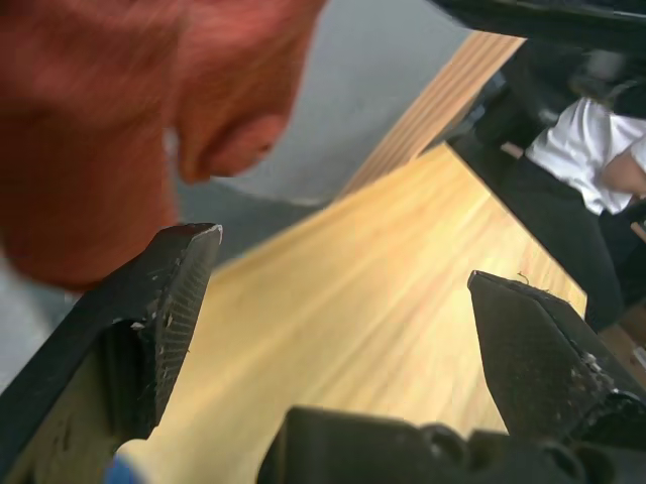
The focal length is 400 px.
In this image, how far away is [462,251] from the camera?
41.3cm

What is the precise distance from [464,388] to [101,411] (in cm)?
29.6

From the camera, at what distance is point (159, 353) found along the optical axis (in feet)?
0.217

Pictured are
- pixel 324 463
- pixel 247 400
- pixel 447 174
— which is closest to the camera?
pixel 324 463

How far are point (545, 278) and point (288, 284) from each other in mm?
303

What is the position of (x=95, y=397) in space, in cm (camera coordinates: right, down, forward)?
(-3.4, 2.3, 6.0)

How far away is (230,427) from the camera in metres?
0.226

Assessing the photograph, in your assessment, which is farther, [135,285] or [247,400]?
[247,400]

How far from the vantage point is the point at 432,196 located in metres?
0.458

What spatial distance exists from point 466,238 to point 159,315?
0.410m

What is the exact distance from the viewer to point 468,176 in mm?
514

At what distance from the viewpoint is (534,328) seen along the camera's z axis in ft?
0.261

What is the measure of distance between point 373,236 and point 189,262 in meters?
0.309

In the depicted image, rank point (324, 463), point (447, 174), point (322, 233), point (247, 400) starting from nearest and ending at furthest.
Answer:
point (324, 463), point (247, 400), point (322, 233), point (447, 174)

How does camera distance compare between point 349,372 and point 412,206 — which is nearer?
point 349,372

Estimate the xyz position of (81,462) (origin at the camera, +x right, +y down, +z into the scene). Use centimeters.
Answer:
(-3.7, 3.3, 6.0)

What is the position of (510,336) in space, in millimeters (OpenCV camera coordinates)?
(42, 21, 88)

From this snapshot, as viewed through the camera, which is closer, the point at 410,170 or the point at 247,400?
the point at 247,400

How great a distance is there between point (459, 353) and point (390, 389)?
7.9cm

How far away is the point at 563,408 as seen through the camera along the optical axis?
0.227 feet

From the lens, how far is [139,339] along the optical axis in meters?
0.062

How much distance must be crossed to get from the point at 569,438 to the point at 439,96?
450 mm

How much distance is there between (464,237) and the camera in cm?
42.9
